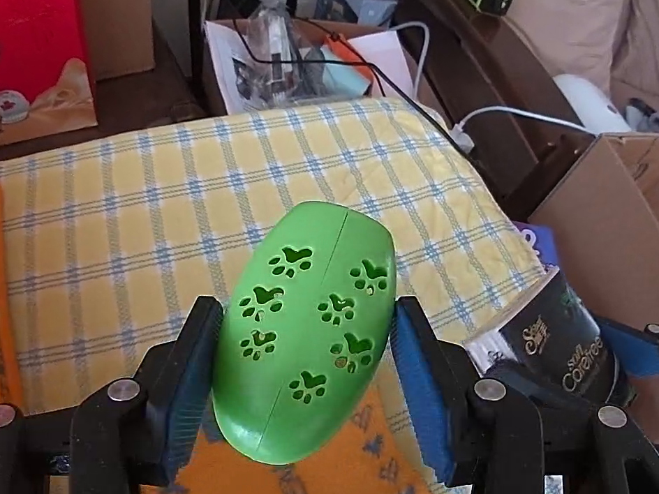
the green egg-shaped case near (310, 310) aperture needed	4.1cm.
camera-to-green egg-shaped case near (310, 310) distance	10.2cm.
